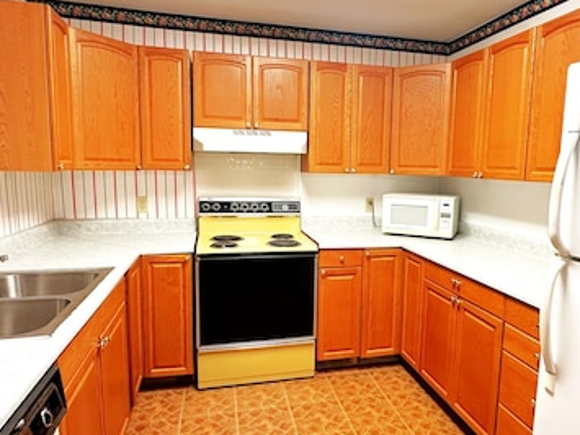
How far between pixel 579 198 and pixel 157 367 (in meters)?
2.40

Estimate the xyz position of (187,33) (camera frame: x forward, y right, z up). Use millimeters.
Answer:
(2971, -700, 1288)

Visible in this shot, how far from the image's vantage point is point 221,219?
120 inches

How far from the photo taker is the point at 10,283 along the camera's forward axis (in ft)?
6.15

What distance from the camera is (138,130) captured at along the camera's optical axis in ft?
8.79

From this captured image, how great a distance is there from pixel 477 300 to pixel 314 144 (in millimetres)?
1522

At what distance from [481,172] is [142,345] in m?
2.28

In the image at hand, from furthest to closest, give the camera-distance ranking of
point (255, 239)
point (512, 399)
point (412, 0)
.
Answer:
point (255, 239), point (412, 0), point (512, 399)

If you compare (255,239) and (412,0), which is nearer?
(412,0)

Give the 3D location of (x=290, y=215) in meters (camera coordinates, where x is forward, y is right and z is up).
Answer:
(3.15, 0.02, 0.02)

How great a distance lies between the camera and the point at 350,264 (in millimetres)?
2697

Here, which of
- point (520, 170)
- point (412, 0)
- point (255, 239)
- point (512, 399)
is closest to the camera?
point (512, 399)

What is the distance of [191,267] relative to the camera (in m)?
2.53

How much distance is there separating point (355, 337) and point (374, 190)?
1.20 meters

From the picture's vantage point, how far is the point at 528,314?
161cm

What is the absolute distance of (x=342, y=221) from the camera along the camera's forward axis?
3286 millimetres

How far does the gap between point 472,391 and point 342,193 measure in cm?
175

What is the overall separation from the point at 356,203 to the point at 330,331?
3.57ft

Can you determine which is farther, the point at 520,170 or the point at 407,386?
the point at 407,386

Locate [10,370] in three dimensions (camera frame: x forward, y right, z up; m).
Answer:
(1.06, -0.67, -0.37)

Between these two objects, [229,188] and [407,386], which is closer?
[407,386]

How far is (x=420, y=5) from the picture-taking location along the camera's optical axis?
251 centimetres

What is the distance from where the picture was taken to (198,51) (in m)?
2.78
